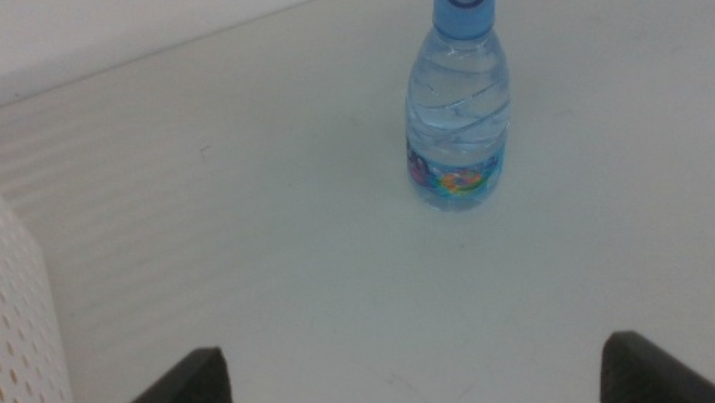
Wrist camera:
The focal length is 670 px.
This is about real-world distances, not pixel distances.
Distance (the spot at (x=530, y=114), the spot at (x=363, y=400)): 9.8 inches
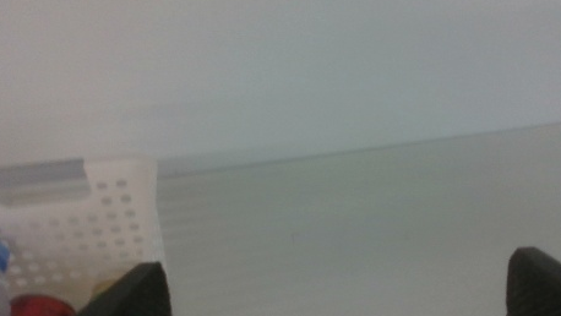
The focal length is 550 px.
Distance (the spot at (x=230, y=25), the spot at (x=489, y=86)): 11.7 inches
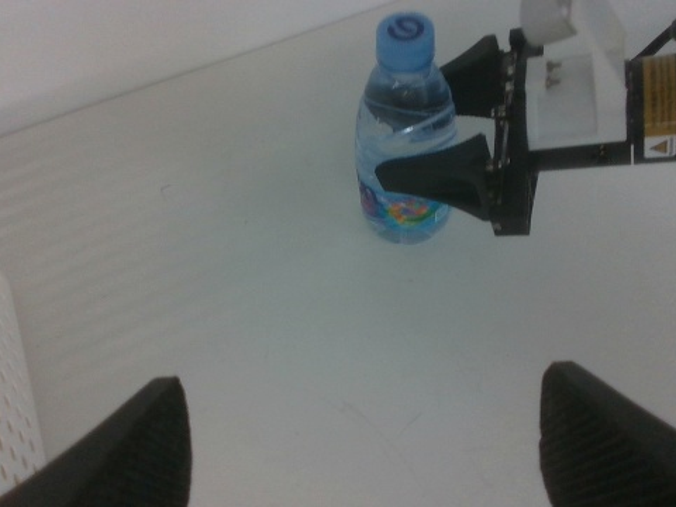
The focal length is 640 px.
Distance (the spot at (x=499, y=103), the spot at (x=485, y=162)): 2.7 inches
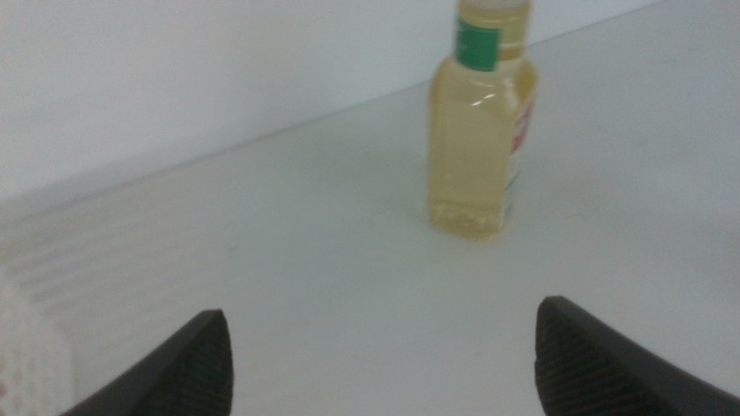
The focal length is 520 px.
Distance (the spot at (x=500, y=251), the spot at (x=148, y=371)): 13.2 inches
